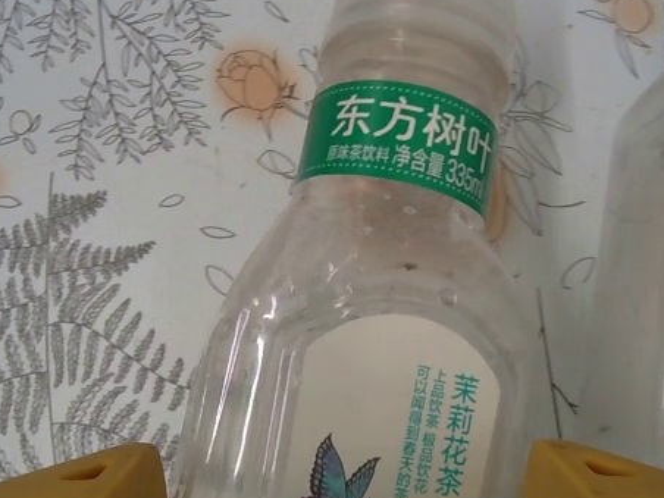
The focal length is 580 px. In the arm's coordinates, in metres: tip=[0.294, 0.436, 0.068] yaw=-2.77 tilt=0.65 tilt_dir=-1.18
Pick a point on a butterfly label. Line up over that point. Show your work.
Butterfly label: at (367, 351)
Spot straight below the gripper: (344, 471)
Error right in the picture ≈ 0.003 m
Error up in the picture ≈ 0.019 m
Picture right, in the arm's axes = (cos(yaw), sin(yaw)) = (cos(-2.77), sin(-2.77)) = (-0.932, -0.363)
Picture up, in the arm's axes = (-sin(yaw), cos(yaw)) = (0.363, -0.932)
Move = error right × picture right + error up × picture up = 0.003 × (-0.932, -0.363) + 0.019 × (0.363, -0.932) = (0.004, -0.019) m
New position = tip + move = (0.294, 0.436) + (0.004, -0.019) = (0.298, 0.417) m
Length of the move = √(0.004² + (-0.019)²) = 0.019 m
Already lined up (within 0.02 m)? 0.019 < 0.02, so yes
